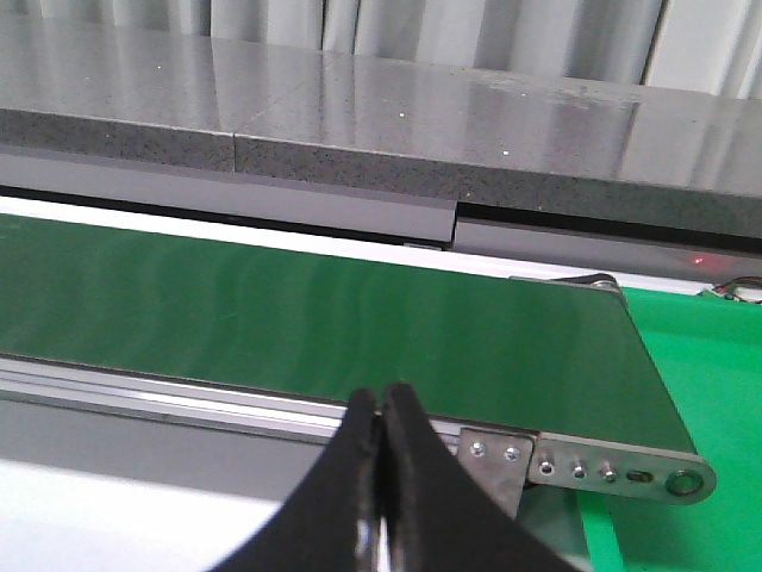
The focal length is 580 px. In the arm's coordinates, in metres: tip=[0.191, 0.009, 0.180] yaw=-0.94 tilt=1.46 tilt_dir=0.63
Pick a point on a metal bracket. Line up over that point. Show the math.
Metal bracket: pixel (495, 459)
Going straight down, the gripper lands: below the picture
Offset right in the picture ≈ 0.057 m
Offset up in the picture ≈ 0.119 m
Picture right, in the arm's axes = (cos(yaw), sin(yaw)) = (cos(-0.94), sin(-0.94)) = (0.590, -0.808)
Picture up, in the arm's axes = (-sin(yaw), cos(yaw)) = (0.808, 0.590)
Move = offset right * picture right + offset up * picture up = 0.057 * (0.590, -0.808) + 0.119 * (0.808, 0.590) = (0.130, 0.024) m
Target = tip + move = (0.191, 0.009) + (0.130, 0.024) = (0.321, 0.033) m
Distance to move = sqrt(0.130^2 + 0.024^2) = 0.132 m
Lined up to begin with (within 0.02 m)? 0.132 >= 0.02, so no
